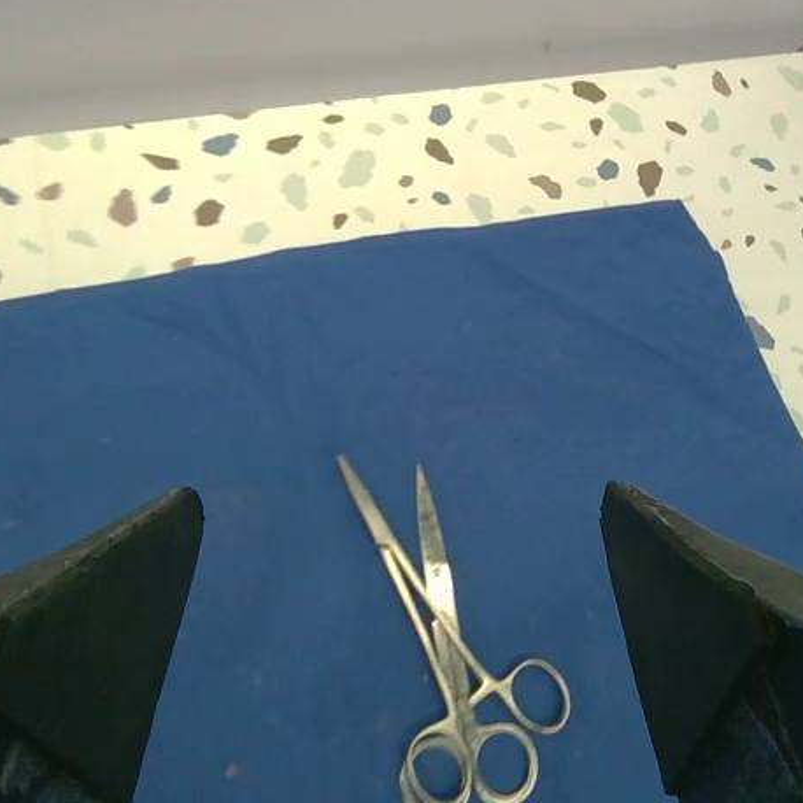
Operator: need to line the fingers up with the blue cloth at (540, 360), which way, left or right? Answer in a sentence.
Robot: In the photo, the blue cloth at (540, 360) is found to the right of the gripper.
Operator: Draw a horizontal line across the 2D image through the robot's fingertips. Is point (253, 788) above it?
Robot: No.
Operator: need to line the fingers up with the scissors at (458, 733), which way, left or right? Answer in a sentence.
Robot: In the photo, the scissors at (458, 733) is found to the right of the gripper.
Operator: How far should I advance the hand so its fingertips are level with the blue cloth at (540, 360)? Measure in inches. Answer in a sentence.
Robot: Moving straight along its axis, the tool tip reaches the level of the blue cloth at (540, 360) after 5.9 in.
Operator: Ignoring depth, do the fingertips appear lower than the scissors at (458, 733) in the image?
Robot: No.
